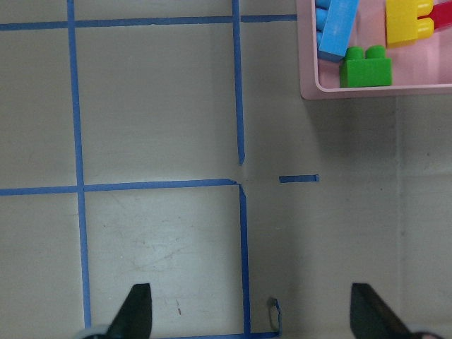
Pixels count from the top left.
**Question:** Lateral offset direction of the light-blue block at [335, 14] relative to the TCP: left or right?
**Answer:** Right

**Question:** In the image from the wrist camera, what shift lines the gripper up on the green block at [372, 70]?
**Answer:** 7.5 inches right and 6.5 inches up

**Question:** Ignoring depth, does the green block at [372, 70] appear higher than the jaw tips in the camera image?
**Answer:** Yes

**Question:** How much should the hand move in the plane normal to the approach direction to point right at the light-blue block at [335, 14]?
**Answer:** 5.3 inches right and 9.5 inches up

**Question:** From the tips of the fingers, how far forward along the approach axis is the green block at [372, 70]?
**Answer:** 12.4 inches

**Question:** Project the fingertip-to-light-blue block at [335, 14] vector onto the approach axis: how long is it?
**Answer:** 12.4 inches

